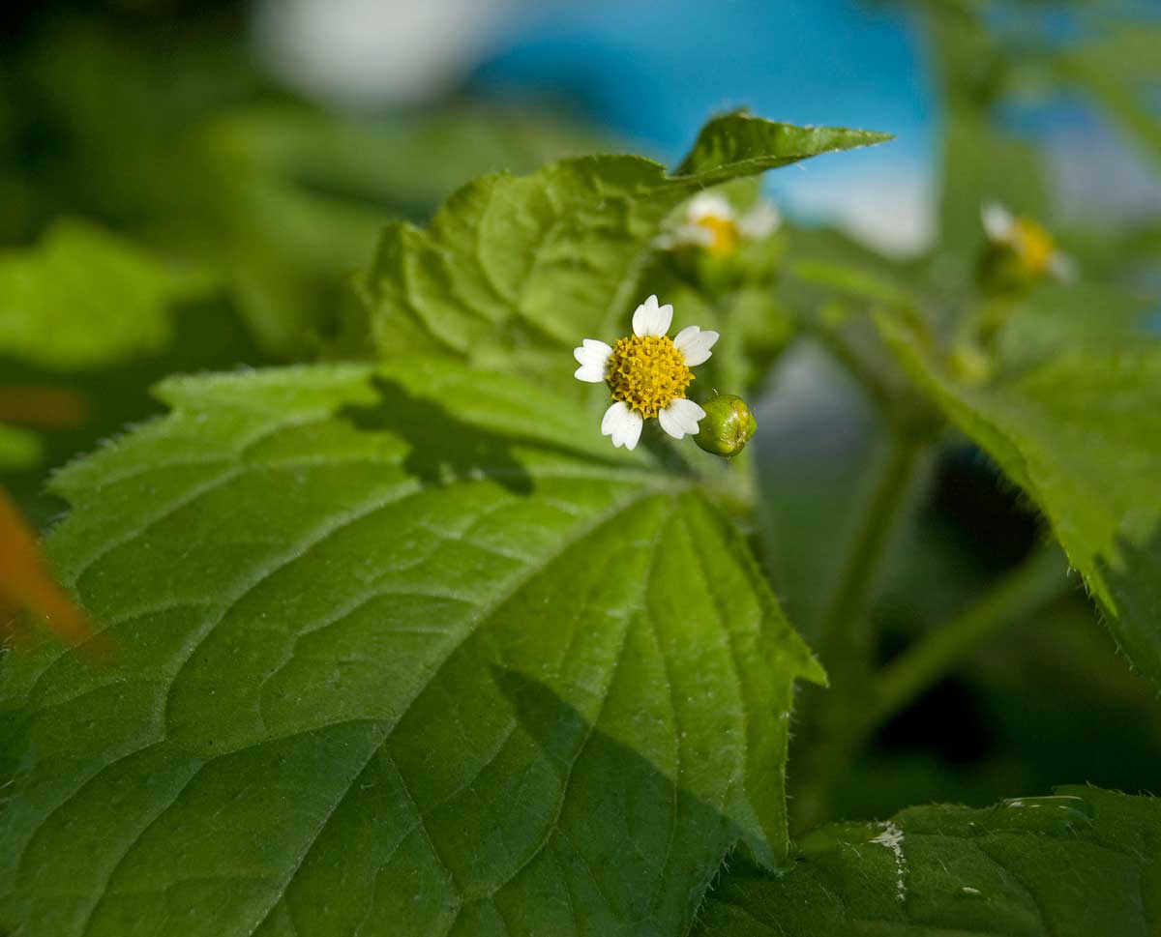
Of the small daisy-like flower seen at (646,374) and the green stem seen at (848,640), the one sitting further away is the green stem.
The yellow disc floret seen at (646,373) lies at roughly 0.076 m from the camera.
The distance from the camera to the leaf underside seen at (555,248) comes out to 0.082 m.
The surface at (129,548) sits 0.077 m from the camera.
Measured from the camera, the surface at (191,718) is 0.070 m away.
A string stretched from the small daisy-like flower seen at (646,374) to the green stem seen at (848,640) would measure 0.034 m.
